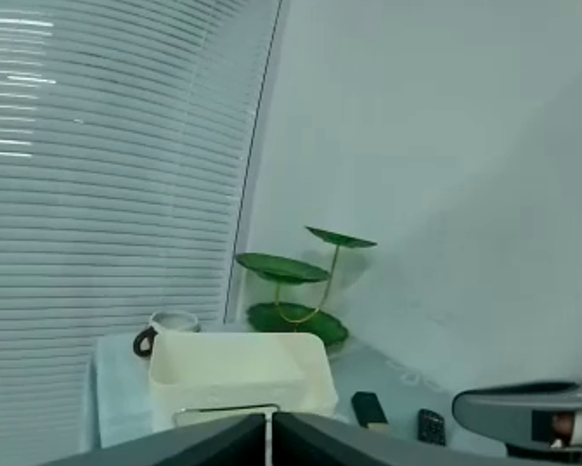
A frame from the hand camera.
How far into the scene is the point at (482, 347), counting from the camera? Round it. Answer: About 44 centimeters.
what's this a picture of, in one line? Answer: A wrist-camera view of a table with a cream container, a mug, a green tiered stand and a few small dark items, next to a window with blinds.
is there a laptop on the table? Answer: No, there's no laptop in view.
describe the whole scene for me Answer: A table stands in a corner between closed window blinds and a plain pale wall. On it are a cream rectangular container, a mug, a three-tiered stand with green leaf-shaped plates and a couple of small dark objects. Dark gripper parts show along the bottom edge, and a grey and black object is at the right.
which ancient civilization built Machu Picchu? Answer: The Inca
